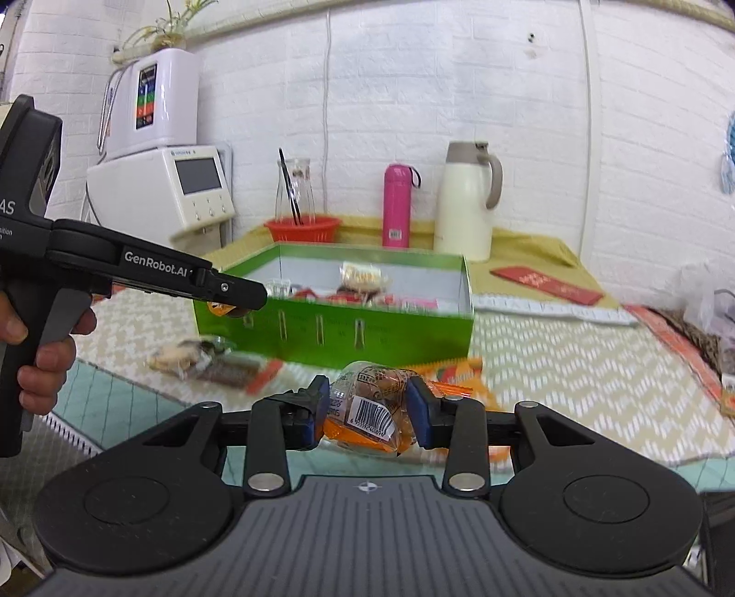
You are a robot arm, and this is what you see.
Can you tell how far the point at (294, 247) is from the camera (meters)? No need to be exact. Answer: Depth: 0.51 m.
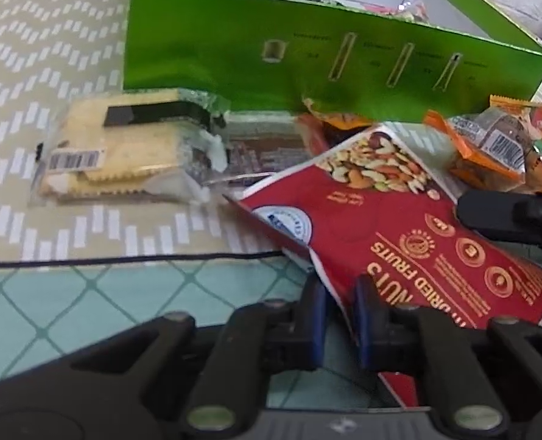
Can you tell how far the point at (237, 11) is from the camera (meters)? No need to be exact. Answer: Depth: 0.19 m.
